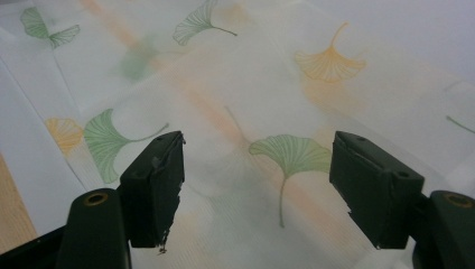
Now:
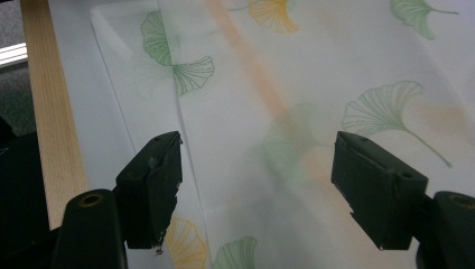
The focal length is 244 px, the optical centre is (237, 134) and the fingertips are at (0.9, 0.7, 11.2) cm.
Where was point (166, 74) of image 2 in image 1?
[45, 42]
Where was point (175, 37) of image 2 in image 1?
[51, 20]
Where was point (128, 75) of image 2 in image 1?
[16, 55]
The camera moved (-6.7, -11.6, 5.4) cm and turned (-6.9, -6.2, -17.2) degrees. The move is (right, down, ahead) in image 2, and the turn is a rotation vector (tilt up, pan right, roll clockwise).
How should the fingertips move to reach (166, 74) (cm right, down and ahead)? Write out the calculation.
Same point in image 1: (45, 42)
Lens distortion: small
With the camera's turn undone = (45, 42) rotated by (6.9, 6.2, 17.2) degrees = (112, -35)
Shift in y = -35 − 74 = -109 px
Pixels from centre = -35 − 134 = -169 px
Depth = (focal length × move down − pixels from centre × move ahead) ÷ shift = (244 × (-11.6) − (-169) × 5.4) ÷ (-109) = (-2830.4 − (-912.6)) ÷ (-109) = -1917.8 ÷ (-109) = 17.6 cm
Right of the camera = (x − centre x) × depth ÷ focal length = (166 − 237) × 17.6 ÷ 244 = -5.1 cm
Down from the camera = (y − centre y) × depth ÷ focal length = (74 − 134) × 17.6 ÷ 244 = -4.3 cm
From the fingertips = (right, down, depth) − fingertips = (-5.1, -4.3, 17.6) − (0.9, 0.7, 11.2) = (-6.0, -5.0, 6.4) cm
If I closed now, would that point be between the fingertips? no
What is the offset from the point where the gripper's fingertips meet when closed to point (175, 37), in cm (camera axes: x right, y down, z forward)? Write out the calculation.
Same point in image 1: (51, 20)
Lens distortion: small
With the camera's turn undone = (51, 20) rotated by (6.9, 6.2, 17.2) degrees = (123, -57)
Shift in y = -57 − 37 = -94 px
Pixels from centre = -57 − 134 = -191 px
Depth = (focal length × move down − pixels from centre × move ahead) ÷ shift = (244 × (-11.6) − (-191) × 5.4) ÷ (-94) = (-2830.4 − (-1031.4)) ÷ (-94) = -1799 ÷ (-94) = 19.1 cm
Right of the camera = (x − centre x) × depth ÷ focal length = (175 − 237) × 19.1 ÷ 244 = -4.9 cm
Down from the camera = (y − centre y) × depth ÷ focal length = (37 − 134) × 19.1 ÷ 244 = -7.6 cm
From the fingertips = (right, down, depth) − fingertips = (-4.9, -7.6, 19.1) − (0.9, 0.7, 11.2) = (-5.8, -8.3, 7.9) cm
If I closed now, would that point be between the fingertips? no
